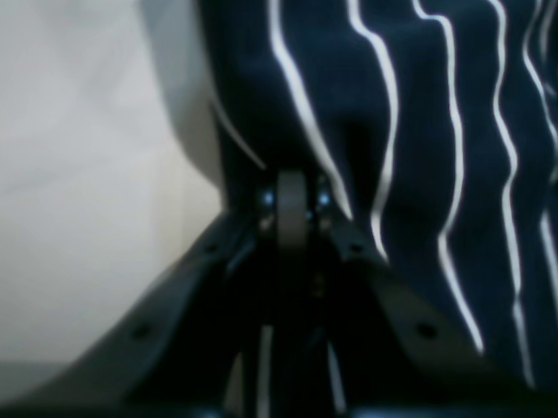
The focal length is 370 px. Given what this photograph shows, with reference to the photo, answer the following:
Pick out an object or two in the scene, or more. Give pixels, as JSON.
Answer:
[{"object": "t-shirt", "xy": [456, 132]}]

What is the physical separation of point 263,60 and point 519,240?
0.132m

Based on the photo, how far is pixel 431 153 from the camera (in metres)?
0.139

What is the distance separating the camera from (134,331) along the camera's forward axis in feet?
0.206

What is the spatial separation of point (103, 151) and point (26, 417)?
9.0 cm

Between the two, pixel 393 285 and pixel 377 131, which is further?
pixel 377 131

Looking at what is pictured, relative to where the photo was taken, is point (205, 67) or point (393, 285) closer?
point (393, 285)

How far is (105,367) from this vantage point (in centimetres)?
5.6

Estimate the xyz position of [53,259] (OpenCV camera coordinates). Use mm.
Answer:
(-66, 15, 109)

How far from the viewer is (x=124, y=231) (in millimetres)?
115

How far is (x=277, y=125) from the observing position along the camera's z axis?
0.113 m

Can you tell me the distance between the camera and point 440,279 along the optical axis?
0.141 m

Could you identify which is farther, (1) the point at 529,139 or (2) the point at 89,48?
(1) the point at 529,139

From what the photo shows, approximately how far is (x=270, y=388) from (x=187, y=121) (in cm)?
8.8

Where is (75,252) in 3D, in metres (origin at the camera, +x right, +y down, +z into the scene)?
(-0.060, 0.013, 0.111)

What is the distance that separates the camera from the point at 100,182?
0.373 feet

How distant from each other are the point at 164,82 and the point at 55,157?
4.0cm

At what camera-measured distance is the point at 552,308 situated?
0.159 meters
